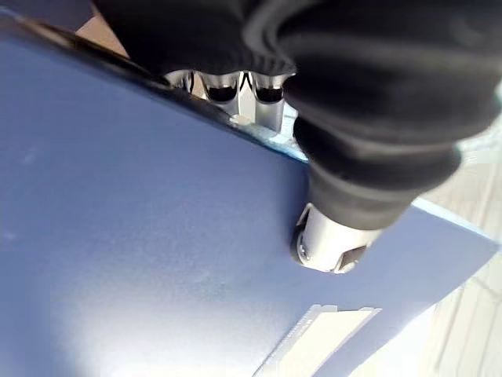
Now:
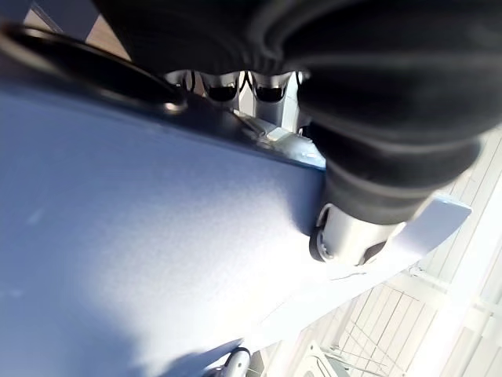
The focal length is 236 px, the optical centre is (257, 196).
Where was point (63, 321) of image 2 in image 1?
out of view
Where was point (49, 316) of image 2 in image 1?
out of view
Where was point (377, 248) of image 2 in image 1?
on the gripper
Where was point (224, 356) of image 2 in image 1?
out of view
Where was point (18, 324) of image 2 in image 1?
out of view
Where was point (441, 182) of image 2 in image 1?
on the gripper
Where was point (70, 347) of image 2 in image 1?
out of view
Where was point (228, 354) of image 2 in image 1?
out of view
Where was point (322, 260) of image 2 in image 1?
on the gripper
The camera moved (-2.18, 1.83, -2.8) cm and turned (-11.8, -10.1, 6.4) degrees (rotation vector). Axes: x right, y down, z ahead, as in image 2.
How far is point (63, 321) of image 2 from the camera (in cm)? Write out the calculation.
Same point in image 1: out of view, so can't triangulate
Depth: about 6.8 cm
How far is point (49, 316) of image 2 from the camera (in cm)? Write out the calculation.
Same point in image 1: out of view, so can't triangulate
Depth: about 6.5 cm
